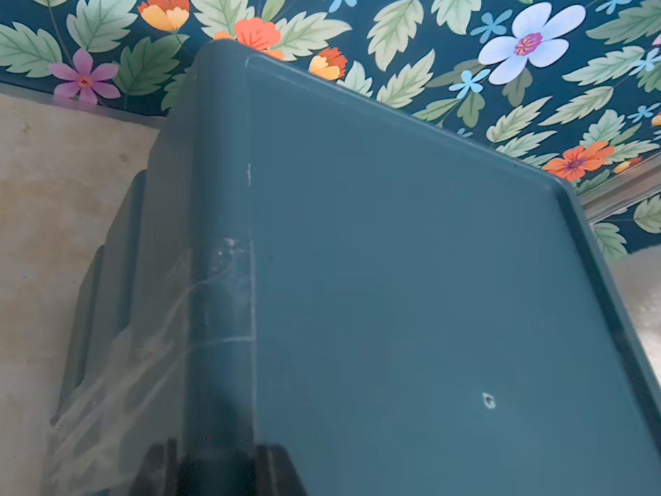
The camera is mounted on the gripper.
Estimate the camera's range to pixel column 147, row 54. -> Seen from the camera, pixel column 147, row 54 lies at a depth of 14.3in.
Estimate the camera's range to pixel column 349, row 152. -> Seen from the camera, pixel column 349, row 152 lies at a depth of 6.7in.
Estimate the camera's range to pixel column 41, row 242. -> Seen from the camera, pixel column 41, row 242 lies at a depth of 11.2in.
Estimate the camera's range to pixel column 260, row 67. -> Seen from the camera, pixel column 260, row 67 lies at a depth of 6.3in.
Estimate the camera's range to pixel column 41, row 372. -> Seen from the camera, pixel column 41, row 372 lies at a depth of 10.2in.
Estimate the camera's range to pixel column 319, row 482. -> Seen from the camera, pixel column 319, row 482 lies at a depth of 4.3in.
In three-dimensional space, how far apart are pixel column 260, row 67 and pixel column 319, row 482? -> Pixel column 260, row 67 and pixel column 319, row 482 are 4.7in apart.
